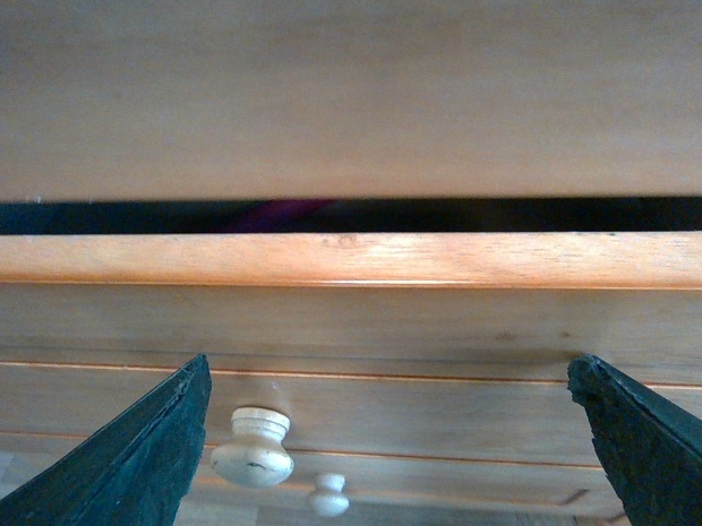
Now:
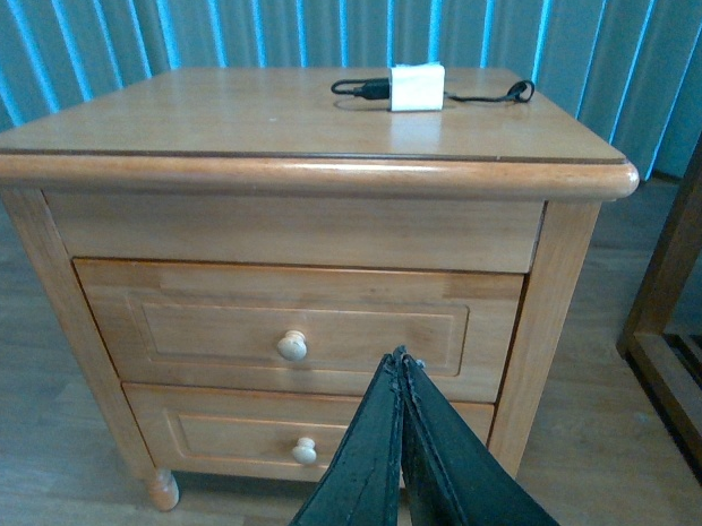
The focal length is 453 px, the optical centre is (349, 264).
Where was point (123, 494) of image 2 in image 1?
hidden
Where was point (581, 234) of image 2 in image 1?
out of view
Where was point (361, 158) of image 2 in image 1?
out of view
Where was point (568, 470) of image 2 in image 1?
out of view
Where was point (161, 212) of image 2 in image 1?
out of view
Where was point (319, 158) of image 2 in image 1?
out of view
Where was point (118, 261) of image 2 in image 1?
out of view
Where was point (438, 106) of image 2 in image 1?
out of view
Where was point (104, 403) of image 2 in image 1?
out of view
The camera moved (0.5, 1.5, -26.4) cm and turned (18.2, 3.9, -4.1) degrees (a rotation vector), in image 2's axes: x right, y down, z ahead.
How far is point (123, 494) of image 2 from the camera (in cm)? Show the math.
In image 1: hidden, so can't triangulate
Depth by eye ≈ 62.2 cm
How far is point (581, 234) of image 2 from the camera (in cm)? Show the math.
In image 1: out of view, so can't triangulate
Depth by eye ≈ 32.1 cm
